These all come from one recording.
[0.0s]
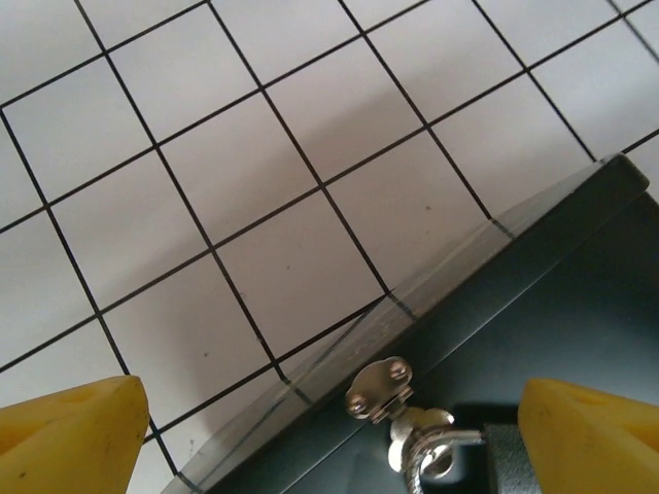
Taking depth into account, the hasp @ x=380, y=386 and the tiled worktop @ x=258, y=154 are 248 millimetres apart.
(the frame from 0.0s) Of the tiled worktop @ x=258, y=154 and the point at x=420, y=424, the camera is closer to the point at x=420, y=424.
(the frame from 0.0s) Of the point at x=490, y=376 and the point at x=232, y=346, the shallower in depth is the point at x=490, y=376.
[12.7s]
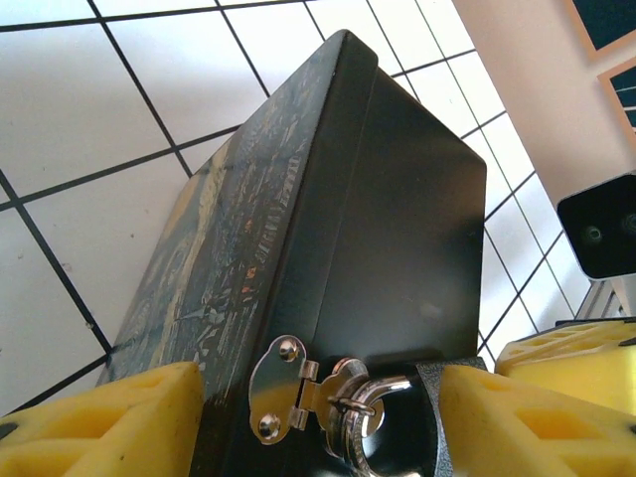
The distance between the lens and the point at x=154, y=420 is 69 millimetres.
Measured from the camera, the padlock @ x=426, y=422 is 112 millimetres away.
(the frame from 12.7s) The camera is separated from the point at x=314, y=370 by 99 millimetres.
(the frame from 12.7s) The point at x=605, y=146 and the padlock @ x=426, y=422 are 631 millimetres apart.
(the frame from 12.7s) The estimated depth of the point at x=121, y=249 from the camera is 242 millimetres.
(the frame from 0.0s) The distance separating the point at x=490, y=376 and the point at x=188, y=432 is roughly 243 millimetres.
